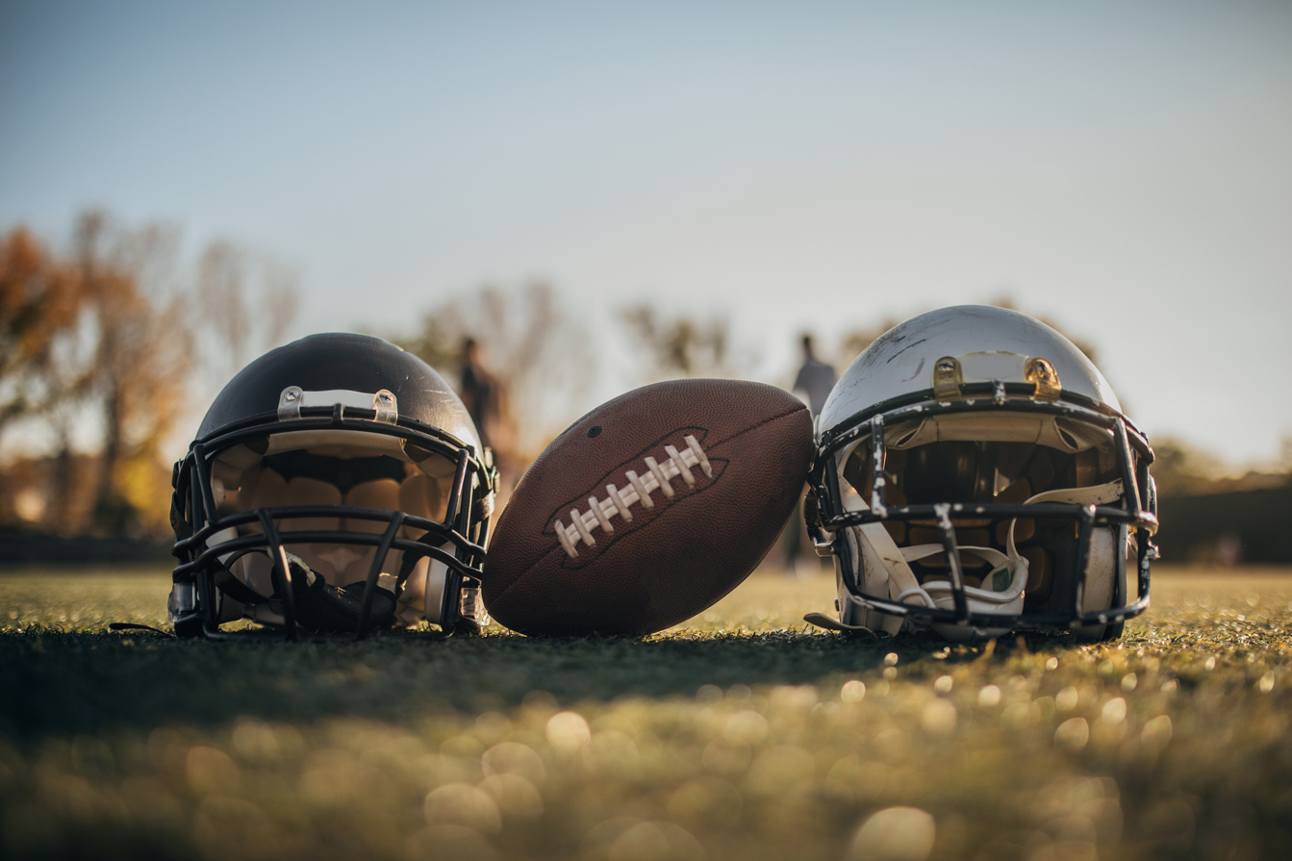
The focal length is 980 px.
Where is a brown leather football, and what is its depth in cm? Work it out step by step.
Position in the image: (648, 510)
Edge pixels: (489, 608), (806, 409)
Size in pixels = sqrt((806 - 489)^2 + (608 - 409)^2) = 374 px
Physical size ≈ 27.1 cm
Distance = focal length * physical size / size in pixels = 980 * 27.1 / 374 = 71.0 cm
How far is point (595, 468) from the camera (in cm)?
71.4
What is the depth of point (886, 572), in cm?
66.8
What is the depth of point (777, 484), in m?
0.717
